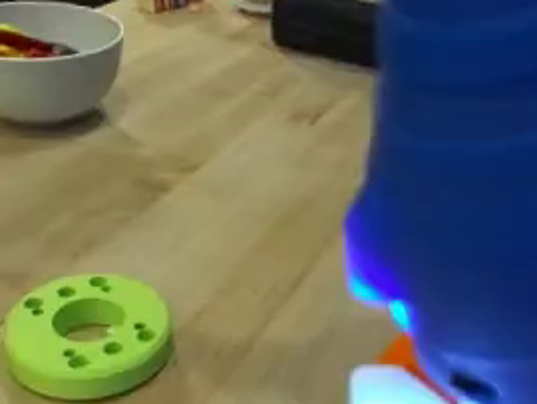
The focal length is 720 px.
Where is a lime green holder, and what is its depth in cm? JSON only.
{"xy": [76, 369], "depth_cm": 36.5}
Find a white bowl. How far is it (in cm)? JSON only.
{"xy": [28, 88], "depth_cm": 56.9}
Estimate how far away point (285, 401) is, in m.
0.388
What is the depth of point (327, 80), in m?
0.776
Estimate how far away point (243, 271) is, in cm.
48.0
